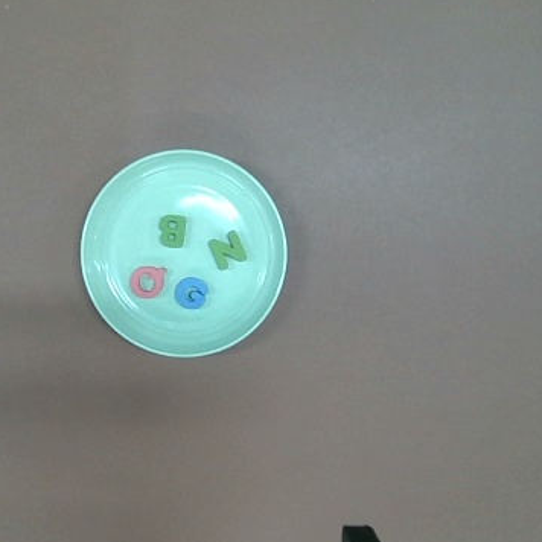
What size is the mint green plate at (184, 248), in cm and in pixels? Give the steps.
Physical size ~ 19.7 cm
Edges: (184, 151), (184, 357)
Apparent size = 357 - 151 = 206 px
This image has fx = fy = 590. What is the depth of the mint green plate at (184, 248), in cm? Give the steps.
Distance from the camera = focal length * physical size / apparent size = 590 * 19.7 / 206 = 56.4 cm
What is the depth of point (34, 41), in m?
0.562
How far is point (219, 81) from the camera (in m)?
0.562
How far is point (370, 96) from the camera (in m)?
0.558
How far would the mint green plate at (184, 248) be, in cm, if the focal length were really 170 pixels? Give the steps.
Distance from the camera = focal length * physical size / apparent size = 170 * 19.7 / 206 = 16.3 cm
